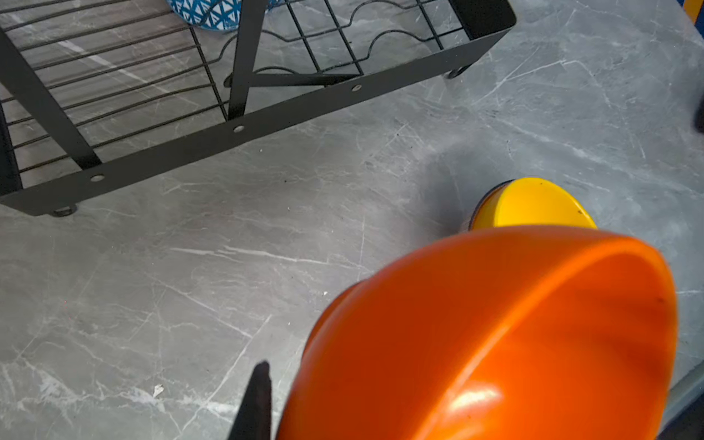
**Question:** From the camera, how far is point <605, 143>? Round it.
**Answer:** 0.43 meters

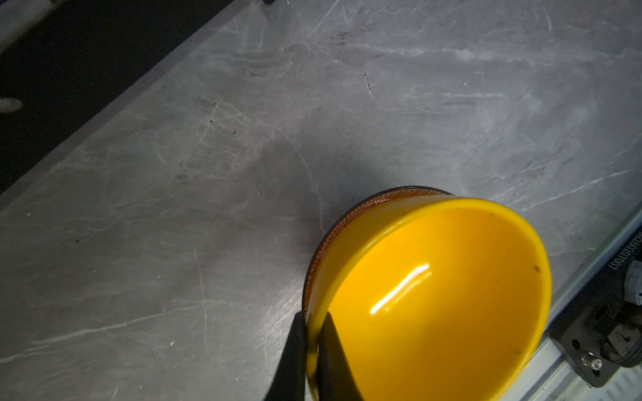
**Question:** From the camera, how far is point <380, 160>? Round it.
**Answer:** 0.17 meters

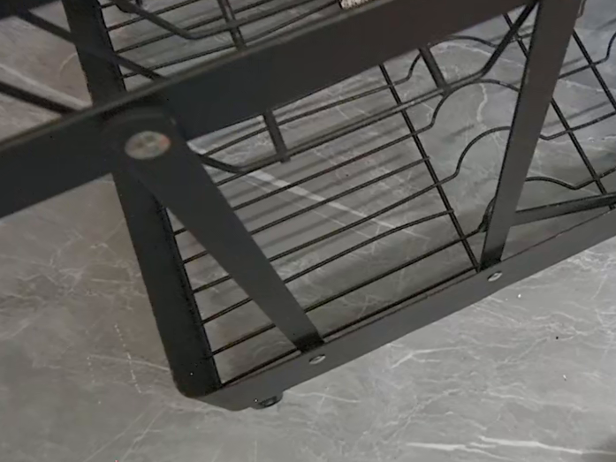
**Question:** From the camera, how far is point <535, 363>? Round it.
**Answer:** 0.32 meters

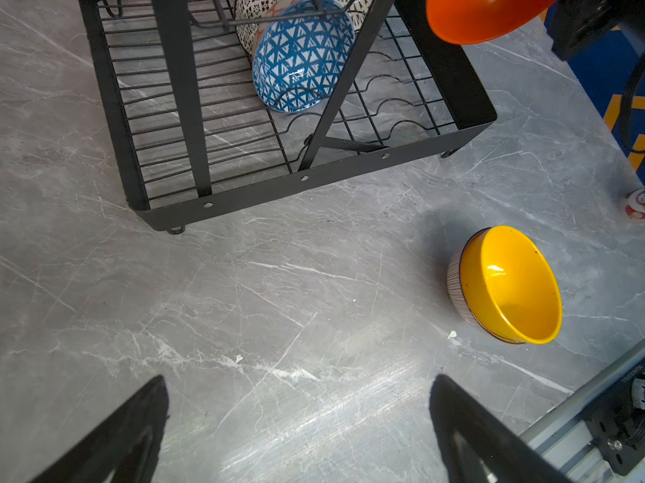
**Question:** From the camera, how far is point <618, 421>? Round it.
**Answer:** 0.35 meters

